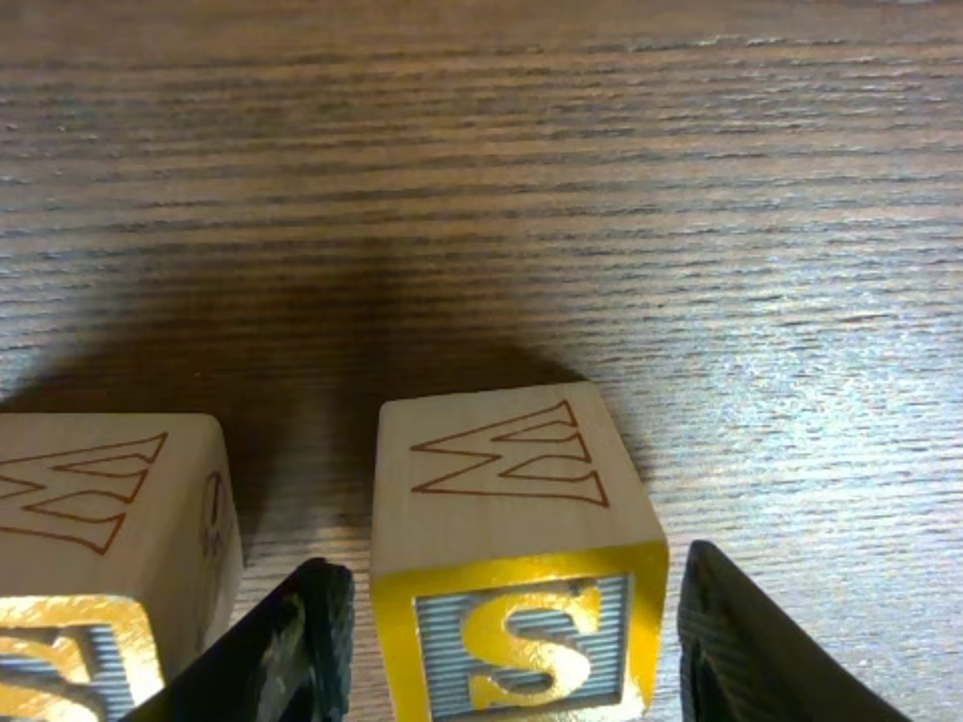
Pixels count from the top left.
The yellow-faced cube near (x=520, y=558) lies at roughly 6.4 cm from the camera.
In the wrist camera view, aligning the jaws with the yellow-faced cube near (x=520, y=558) takes a move of 0.4 cm to the right and 2.7 cm up.
